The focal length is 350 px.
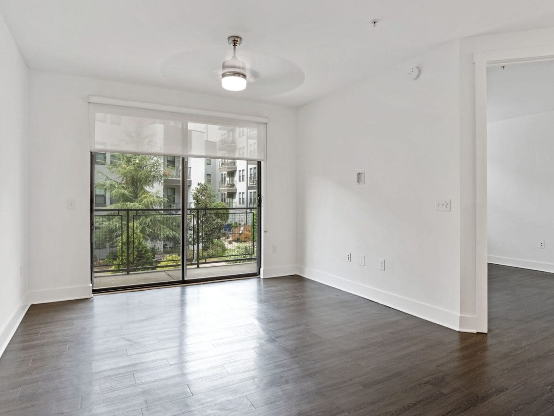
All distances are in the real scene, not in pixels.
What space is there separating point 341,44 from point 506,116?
4268mm

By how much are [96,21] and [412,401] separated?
11.7 feet

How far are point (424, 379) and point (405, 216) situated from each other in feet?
5.94

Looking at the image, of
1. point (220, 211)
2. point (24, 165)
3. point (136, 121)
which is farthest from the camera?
point (220, 211)

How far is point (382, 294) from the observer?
395 centimetres

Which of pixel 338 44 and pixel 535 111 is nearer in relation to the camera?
pixel 338 44

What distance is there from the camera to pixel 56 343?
2.80m

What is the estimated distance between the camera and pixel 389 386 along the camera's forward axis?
2.17 metres

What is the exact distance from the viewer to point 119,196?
458cm

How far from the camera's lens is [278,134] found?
5.38 m

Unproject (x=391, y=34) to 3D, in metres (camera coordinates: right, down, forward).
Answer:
(1.00, -1.52, 3.11)

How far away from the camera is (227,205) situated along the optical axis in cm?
530

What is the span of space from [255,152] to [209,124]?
766mm

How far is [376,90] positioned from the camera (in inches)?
160

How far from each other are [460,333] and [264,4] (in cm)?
312

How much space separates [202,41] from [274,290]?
293 centimetres

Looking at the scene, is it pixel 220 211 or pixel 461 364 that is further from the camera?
pixel 220 211

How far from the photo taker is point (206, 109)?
4809 millimetres

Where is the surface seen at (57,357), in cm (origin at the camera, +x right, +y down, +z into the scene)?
(-159, 108, 255)

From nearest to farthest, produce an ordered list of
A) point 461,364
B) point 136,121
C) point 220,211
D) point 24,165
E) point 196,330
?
point 461,364 < point 196,330 < point 24,165 < point 136,121 < point 220,211

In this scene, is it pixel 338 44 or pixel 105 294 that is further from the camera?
pixel 105 294

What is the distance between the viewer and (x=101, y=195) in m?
4.43

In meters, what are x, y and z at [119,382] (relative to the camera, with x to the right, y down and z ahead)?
(-0.99, 1.09, 2.20)
